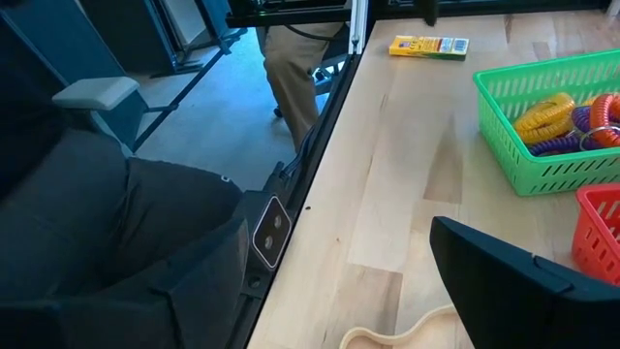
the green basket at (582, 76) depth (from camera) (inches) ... 10.8
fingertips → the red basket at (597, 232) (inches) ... 6.3
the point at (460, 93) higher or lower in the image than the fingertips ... higher
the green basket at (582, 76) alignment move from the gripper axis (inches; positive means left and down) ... [-8.8, -1.6]
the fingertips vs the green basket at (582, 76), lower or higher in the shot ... lower
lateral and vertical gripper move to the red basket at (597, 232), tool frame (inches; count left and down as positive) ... [-5.7, 1.4]
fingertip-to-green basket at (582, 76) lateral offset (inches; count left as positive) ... -8.8
